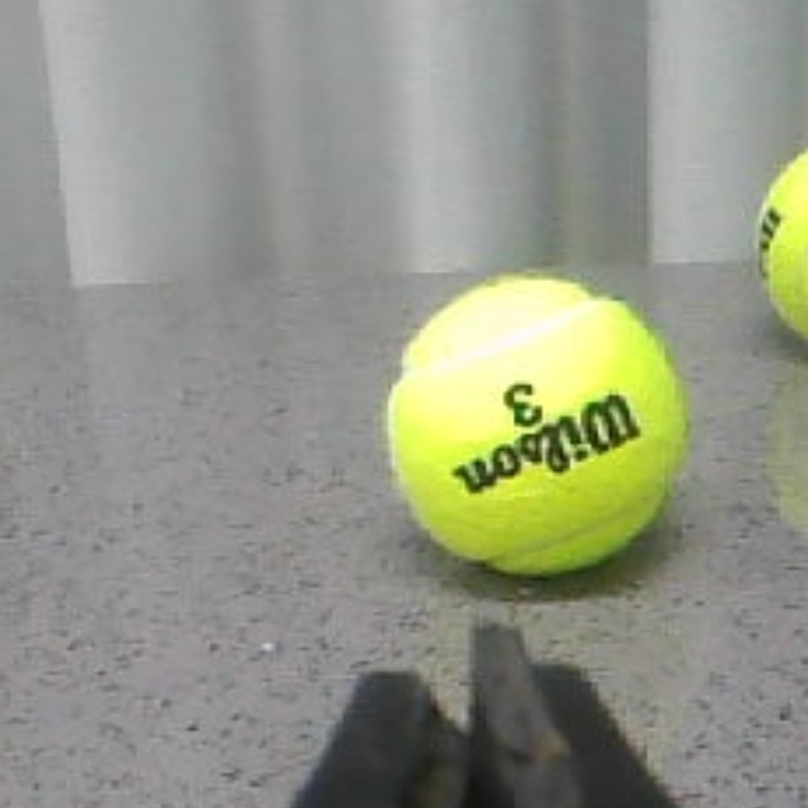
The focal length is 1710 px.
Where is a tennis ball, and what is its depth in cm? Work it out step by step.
Location: (540, 424)
Edges: (404, 371), (671, 485)
Apparent size = √((671 − 404)² + (485 − 371)²) = 290 px
Physical size ≈ 6.5 cm
Distance from the camera = focal length × physical size ÷ apparent size = 1710 × 6.5 ÷ 290 = 38.3 cm
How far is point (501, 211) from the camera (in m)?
0.672
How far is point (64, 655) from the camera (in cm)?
37.2
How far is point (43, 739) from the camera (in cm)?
33.8
